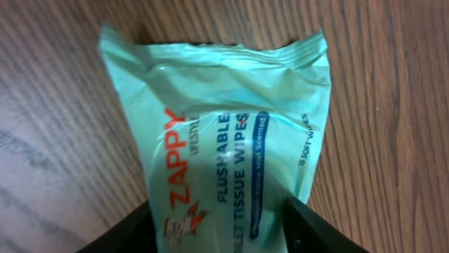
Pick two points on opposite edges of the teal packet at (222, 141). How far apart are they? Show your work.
Real span ≈ 6.7 cm
Edges: (136, 139), (321, 144)
Apparent span = √((321 - 136)² + (144 - 139)²) = 185 px
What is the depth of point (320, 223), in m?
0.069
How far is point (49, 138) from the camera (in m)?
0.088
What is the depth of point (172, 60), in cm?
8.5
